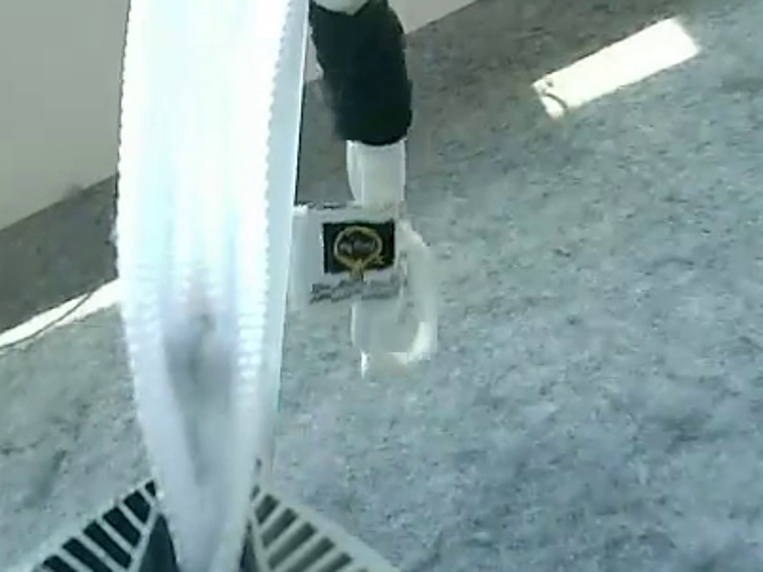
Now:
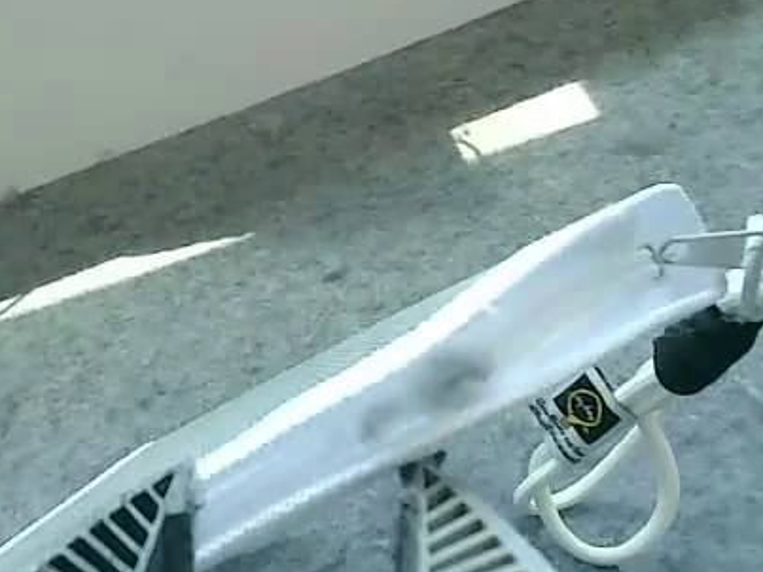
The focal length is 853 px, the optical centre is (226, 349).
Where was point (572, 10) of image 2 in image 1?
out of view
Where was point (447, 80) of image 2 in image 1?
[525, 30]
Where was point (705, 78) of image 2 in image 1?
out of view
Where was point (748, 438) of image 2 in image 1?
out of view
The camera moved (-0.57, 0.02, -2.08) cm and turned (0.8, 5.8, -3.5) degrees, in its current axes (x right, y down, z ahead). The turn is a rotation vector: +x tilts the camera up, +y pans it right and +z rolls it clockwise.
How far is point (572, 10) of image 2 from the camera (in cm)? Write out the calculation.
Match in image 1: out of view, so can't triangulate
Depth ~ 54.9 cm
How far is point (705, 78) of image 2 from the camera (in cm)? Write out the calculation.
Match in image 1: out of view, so can't triangulate
Depth ~ 46.3 cm
